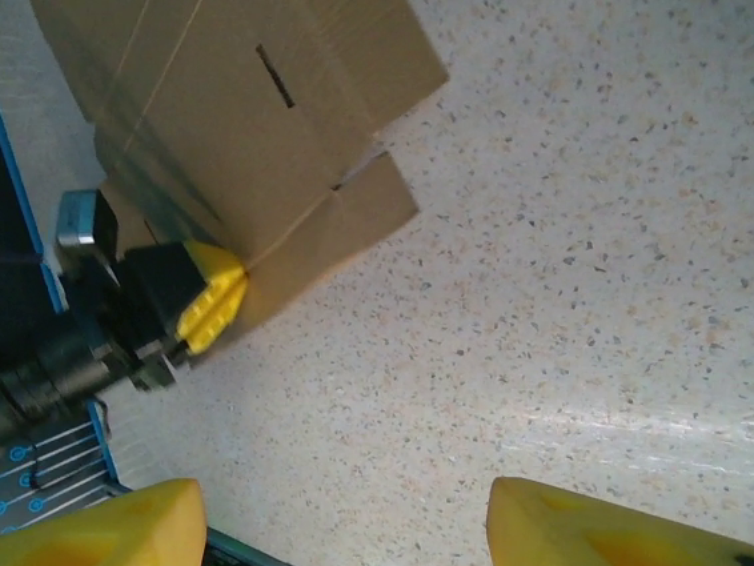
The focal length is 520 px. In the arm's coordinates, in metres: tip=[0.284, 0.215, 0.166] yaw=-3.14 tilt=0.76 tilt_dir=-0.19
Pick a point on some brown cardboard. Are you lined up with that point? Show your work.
Brown cardboard: at (236, 100)
Going straight down, the gripper lands at: (618, 304)
Gap right in the picture ≈ -0.217 m
Gap up in the picture ≈ 0.083 m
Picture right, in the arm's axes = (cos(yaw), sin(yaw)) = (cos(-3.14), sin(-3.14)) = (-1.000, -0.002)
Picture up, in the arm's axes = (-sin(yaw), cos(yaw)) = (0.002, -1.000)
Move = gap right × picture right + gap up × picture up = -0.217 × (-1.000, -0.002) + 0.083 × (0.002, -1.000) = (0.217, -0.083) m
Target = tip + move = (0.284, 0.215) + (0.217, -0.083) = (0.501, 0.132) m
Length of the move = √(0.217² + (-0.083)²) = 0.232 m
Lined up (within 0.02 m)? 0.232 ≥ 0.02, so no
